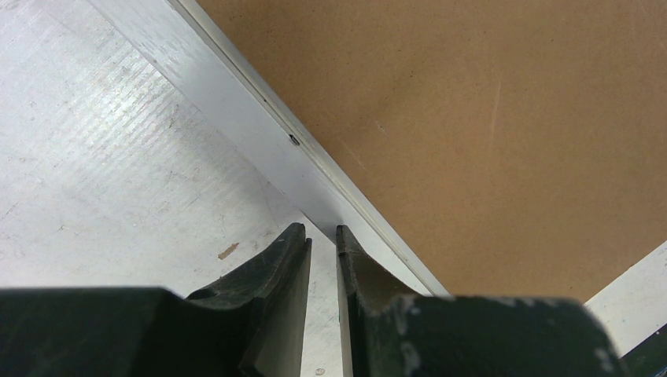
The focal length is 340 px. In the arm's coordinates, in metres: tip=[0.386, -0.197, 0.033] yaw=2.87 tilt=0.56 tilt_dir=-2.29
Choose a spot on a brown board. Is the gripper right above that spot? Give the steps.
Brown board: at (480, 105)
Where the gripper would land: (318, 229)
Offset right in the image: about 0.070 m
Offset up in the image: about 0.052 m
Image right, in the arm's axes = (cos(yaw), sin(yaw)) = (cos(2.87), sin(2.87)) = (-0.963, 0.268)
Image up, in the arm's axes = (-sin(yaw), cos(yaw)) = (-0.268, -0.963)
Move = offset right * image right + offset up * image up = 0.070 * (-0.963, 0.268) + 0.052 * (-0.268, -0.963) = (-0.081, -0.031) m
Goal = tip + move = (0.386, -0.197) + (-0.081, -0.031) = (0.305, -0.228) m
Length of the move = sqrt((-0.081)^2 + (-0.031)^2) = 0.087 m
Lined up (within 0.02 m)? 0.087 >= 0.02, so no
